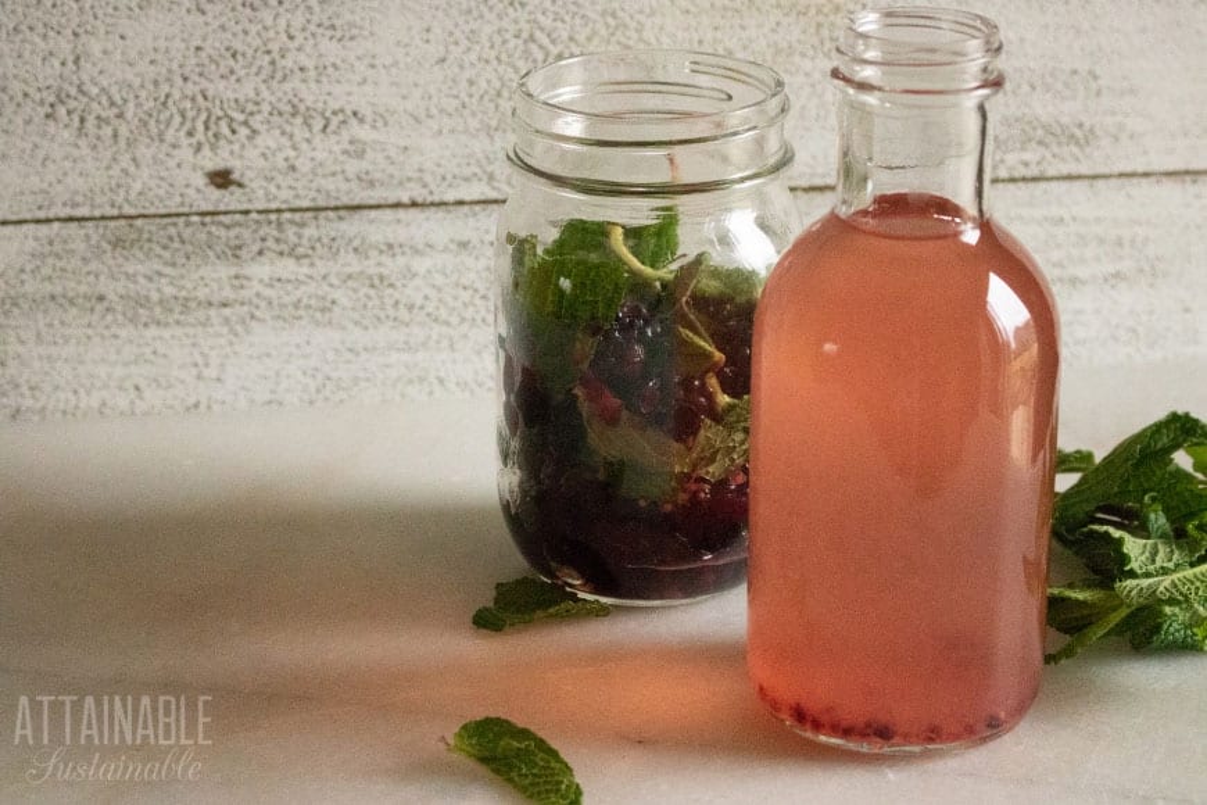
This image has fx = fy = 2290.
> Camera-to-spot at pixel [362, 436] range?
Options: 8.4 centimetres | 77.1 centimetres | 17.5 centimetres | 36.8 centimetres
77.1 centimetres
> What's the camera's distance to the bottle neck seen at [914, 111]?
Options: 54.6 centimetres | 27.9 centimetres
54.6 centimetres
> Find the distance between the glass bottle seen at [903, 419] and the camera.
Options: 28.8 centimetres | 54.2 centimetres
54.2 centimetres
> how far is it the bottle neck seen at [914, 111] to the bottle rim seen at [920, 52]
1.5 centimetres
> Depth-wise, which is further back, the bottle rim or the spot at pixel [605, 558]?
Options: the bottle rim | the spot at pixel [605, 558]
the spot at pixel [605, 558]
